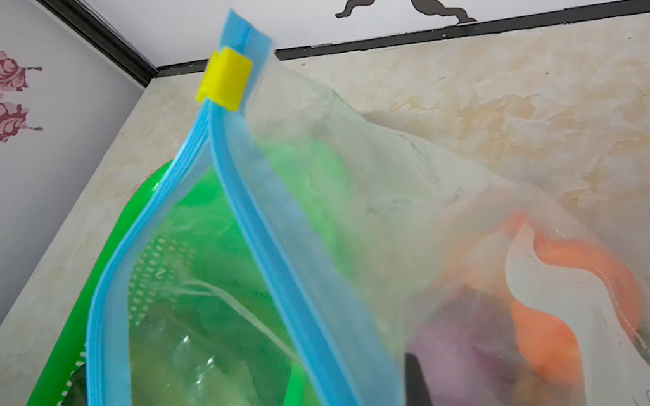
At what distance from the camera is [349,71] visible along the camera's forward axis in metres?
0.547

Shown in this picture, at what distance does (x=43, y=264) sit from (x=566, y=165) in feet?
2.357

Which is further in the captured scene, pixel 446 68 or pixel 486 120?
pixel 446 68

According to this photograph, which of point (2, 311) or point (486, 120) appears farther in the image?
point (2, 311)

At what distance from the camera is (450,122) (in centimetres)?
43.0

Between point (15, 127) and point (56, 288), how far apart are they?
10.05 inches

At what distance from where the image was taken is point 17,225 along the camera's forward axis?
0.756m

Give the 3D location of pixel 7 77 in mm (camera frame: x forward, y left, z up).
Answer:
(717, 475, 186)

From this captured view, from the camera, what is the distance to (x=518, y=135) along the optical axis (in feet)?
1.249

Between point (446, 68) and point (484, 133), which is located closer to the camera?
point (484, 133)

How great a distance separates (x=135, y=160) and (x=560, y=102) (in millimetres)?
619

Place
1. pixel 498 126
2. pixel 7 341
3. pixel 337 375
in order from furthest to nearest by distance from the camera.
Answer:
1. pixel 7 341
2. pixel 498 126
3. pixel 337 375

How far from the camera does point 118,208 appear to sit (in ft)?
2.241

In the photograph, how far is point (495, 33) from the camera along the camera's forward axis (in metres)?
0.470

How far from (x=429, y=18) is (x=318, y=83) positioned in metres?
0.167

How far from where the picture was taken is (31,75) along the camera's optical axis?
73.8 centimetres

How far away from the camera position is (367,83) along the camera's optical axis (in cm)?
52.0

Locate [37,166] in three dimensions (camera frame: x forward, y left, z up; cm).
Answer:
(76.4, 45.0, 6.2)

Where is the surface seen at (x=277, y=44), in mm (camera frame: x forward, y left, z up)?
(669, 72, 237)

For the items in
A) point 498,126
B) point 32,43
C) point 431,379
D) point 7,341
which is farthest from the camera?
point 32,43

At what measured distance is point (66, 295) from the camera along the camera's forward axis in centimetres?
64.5

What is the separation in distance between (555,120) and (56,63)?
0.777m

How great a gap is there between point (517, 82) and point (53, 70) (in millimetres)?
737
